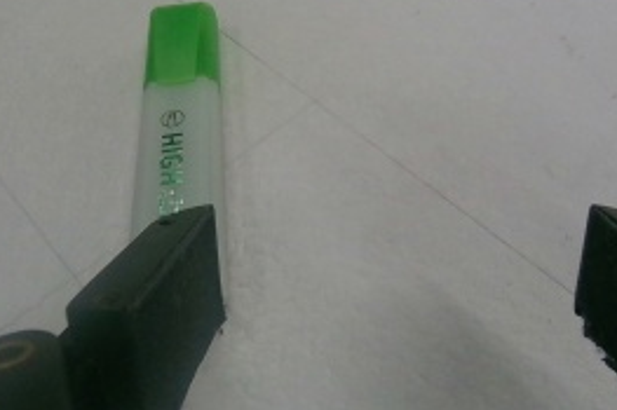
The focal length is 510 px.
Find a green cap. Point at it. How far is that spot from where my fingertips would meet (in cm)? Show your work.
Where the fingertips would meet: at (393, 237), depth ≈ 11.2 cm
Green cap: at (184, 41), depth ≈ 17.3 cm
Ahead = object depth − fingertip depth = 17.3 − 11.2 = 6.1 cm
Right of the fingertips ≈ -6.6 cm
Down from the fingertips ≈ -6.3 cm
Distance = √(ahead² + right² + down²) = √(6.1² + (-6.6)² + (-6.3)²) = 11.0 cm
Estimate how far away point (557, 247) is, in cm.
15.0
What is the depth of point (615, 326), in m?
0.087
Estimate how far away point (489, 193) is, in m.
0.160
